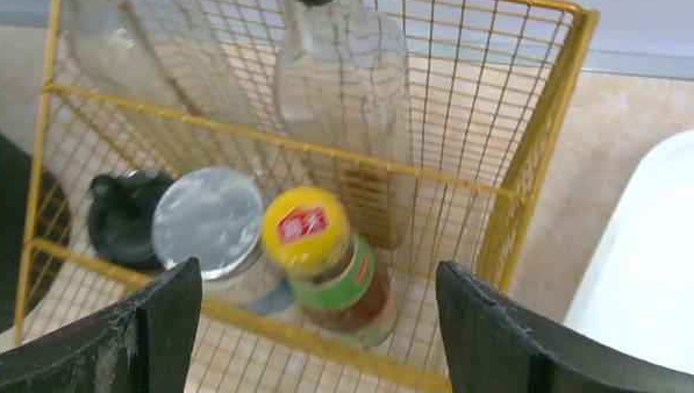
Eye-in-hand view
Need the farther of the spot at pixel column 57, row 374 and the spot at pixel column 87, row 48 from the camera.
The spot at pixel column 87, row 48.
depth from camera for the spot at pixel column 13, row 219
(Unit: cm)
37.7 cm.
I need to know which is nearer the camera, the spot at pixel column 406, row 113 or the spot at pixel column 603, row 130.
The spot at pixel column 406, row 113.
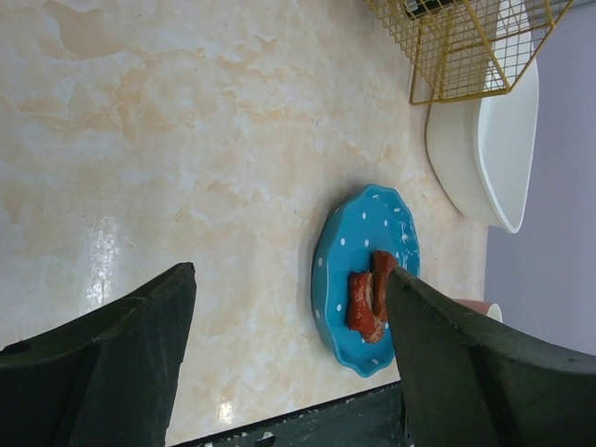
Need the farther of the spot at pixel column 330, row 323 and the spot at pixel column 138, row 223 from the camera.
The spot at pixel column 330, row 323.
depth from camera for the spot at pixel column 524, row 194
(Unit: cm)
68.3 cm.
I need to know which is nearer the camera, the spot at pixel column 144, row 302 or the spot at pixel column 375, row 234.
The spot at pixel column 144, row 302.
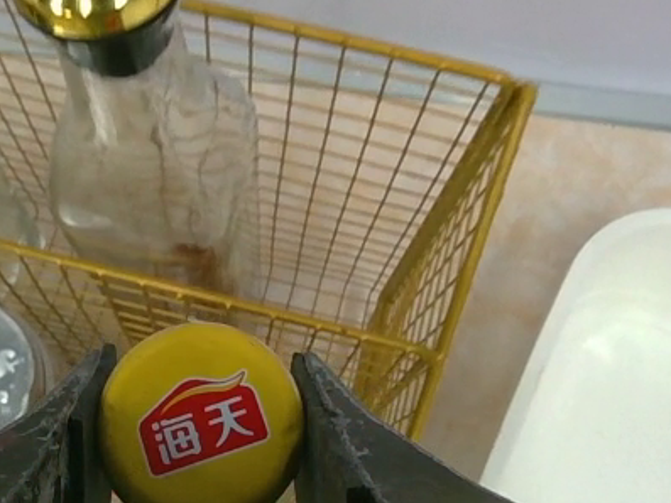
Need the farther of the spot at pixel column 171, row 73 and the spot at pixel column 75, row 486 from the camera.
The spot at pixel column 171, row 73.
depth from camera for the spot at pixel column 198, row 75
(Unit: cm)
17.1 cm.
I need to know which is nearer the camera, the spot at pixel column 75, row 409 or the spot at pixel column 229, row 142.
The spot at pixel column 75, row 409.
